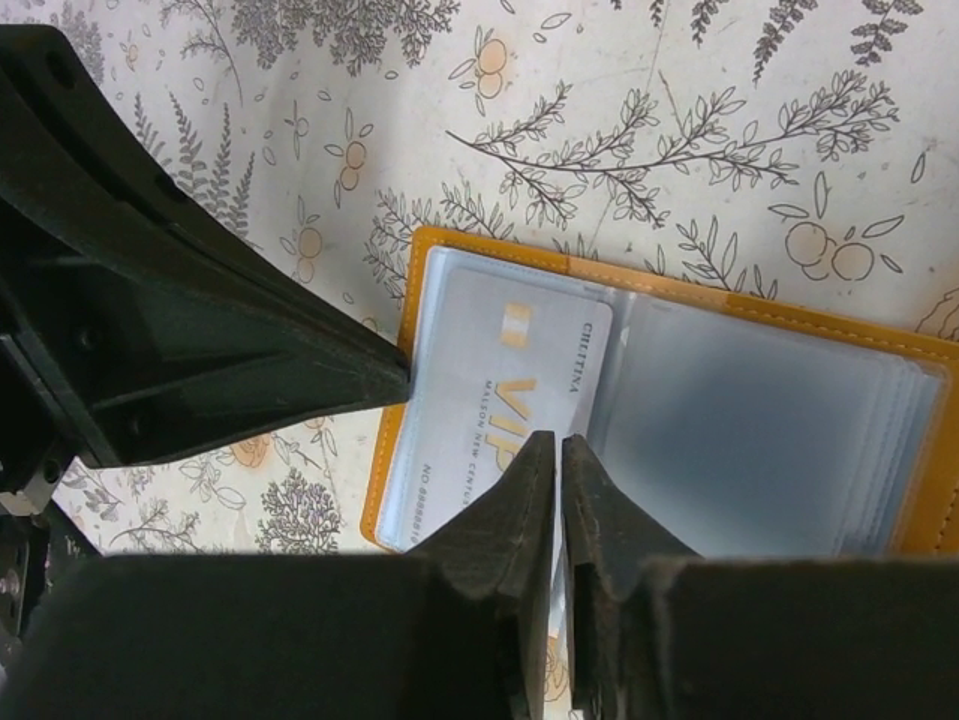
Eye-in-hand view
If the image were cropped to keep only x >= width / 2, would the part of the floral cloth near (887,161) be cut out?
no

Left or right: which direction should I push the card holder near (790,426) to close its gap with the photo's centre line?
left

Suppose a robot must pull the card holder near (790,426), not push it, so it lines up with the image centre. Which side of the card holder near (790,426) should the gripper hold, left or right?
left

